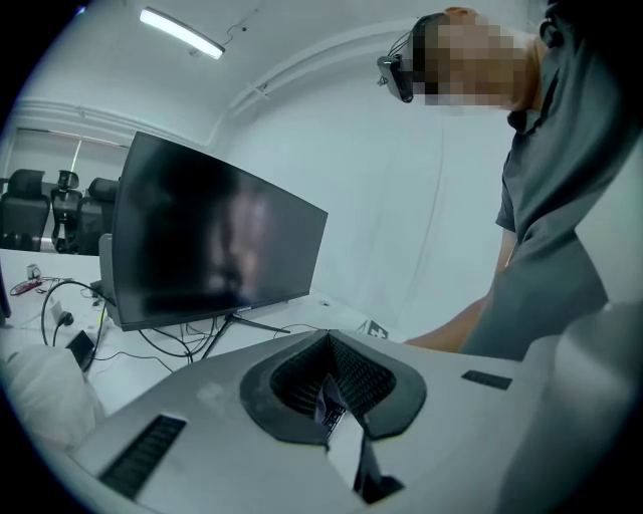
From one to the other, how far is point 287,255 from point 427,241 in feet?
2.434

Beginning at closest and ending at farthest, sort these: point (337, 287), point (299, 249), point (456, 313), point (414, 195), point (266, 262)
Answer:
point (266, 262)
point (299, 249)
point (456, 313)
point (414, 195)
point (337, 287)

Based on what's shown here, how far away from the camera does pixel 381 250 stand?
2.865 ft

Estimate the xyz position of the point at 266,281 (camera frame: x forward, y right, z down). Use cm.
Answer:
(44.8, -17.3, 7.9)

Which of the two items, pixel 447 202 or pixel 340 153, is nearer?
pixel 447 202

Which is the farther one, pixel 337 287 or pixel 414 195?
pixel 337 287

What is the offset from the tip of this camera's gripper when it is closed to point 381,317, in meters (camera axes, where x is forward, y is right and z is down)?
(0.731, 0.343, 0.318)

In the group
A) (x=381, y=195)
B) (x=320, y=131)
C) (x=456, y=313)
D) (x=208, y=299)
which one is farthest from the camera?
(x=320, y=131)

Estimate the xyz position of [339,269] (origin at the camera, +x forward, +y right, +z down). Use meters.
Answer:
(1.010, 0.109, 0.091)

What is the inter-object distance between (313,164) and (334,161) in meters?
0.205

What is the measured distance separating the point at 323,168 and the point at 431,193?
83.2 centimetres

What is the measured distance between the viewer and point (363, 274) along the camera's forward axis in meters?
0.921

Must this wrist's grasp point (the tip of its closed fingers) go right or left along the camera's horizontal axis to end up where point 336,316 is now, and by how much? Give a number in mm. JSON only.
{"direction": "right", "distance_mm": 59}

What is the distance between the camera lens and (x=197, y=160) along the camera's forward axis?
0.690 ft

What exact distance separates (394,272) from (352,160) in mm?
852

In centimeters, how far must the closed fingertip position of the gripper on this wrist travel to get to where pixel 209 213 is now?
32.1

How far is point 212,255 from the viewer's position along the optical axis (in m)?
0.293

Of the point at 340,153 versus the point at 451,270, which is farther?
the point at 340,153

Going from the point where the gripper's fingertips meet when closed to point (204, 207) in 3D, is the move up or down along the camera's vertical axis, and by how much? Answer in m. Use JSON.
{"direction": "up", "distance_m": 0.152}

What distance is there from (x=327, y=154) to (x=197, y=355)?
1.445 meters

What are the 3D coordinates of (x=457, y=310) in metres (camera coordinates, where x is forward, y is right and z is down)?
(0.627, 0.722, 0.293)

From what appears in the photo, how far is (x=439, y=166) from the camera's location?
0.693m

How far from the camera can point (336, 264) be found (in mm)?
1025

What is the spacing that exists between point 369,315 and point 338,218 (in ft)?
2.232

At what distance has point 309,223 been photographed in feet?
1.771

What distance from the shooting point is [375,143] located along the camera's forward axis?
0.907 m

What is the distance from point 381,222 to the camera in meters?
0.881
